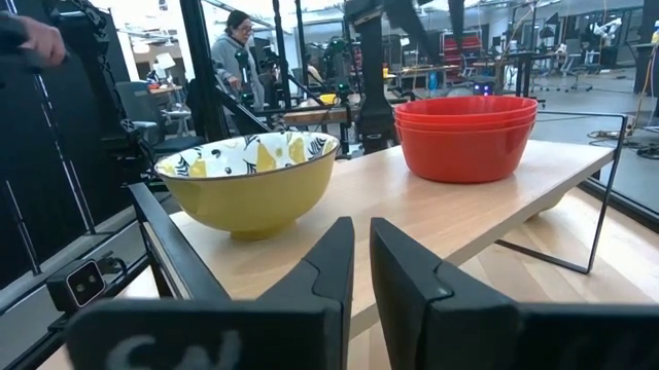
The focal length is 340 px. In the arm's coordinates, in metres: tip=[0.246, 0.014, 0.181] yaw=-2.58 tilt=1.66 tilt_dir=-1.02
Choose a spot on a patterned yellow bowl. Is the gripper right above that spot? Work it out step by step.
Patterned yellow bowl: at (245, 181)
Spot straight below the gripper: (370, 357)
Offset right in the image: about -0.053 m
Offset up in the image: about 0.064 m
Image right, in the arm's axes = (cos(yaw), sin(yaw)) = (cos(-2.58), sin(-2.58)) = (-0.846, -0.533)
Image up, in the arm's axes = (-sin(yaw), cos(yaw)) = (0.533, -0.846)
Move = offset right * image right + offset up * image up = -0.053 * (-0.846, -0.533) + 0.064 * (0.533, -0.846) = (0.079, -0.026) m
Target = tip + move = (0.246, 0.014) + (0.079, -0.026) = (0.325, -0.012) m
Length of the move = sqrt(0.079^2 + (-0.026)^2) = 0.083 m
Lined up (within 0.02 m)? 0.083 >= 0.02, so no
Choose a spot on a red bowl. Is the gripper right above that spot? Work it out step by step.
Red bowl: at (472, 157)
Spot straight below the gripper: (370, 357)
Offset right in the image: about 0.100 m
Offset up in the image: about 0.159 m
Image right, in the arm's axes = (cos(yaw), sin(yaw)) = (cos(-2.58), sin(-2.58)) = (-0.846, -0.533)
Image up, in the arm's axes = (-sin(yaw), cos(yaw)) = (0.533, -0.846)
Move = offset right * image right + offset up * image up = 0.100 * (-0.846, -0.533) + 0.159 * (0.533, -0.846) = (0.000, -0.188) m
Target = tip + move = (0.246, 0.014) + (0.000, -0.188) = (0.246, -0.174) m
Length of the move = sqrt(0.000^2 + (-0.188)^2) = 0.188 m
Lined up (within 0.02 m)? 0.188 >= 0.02, so no
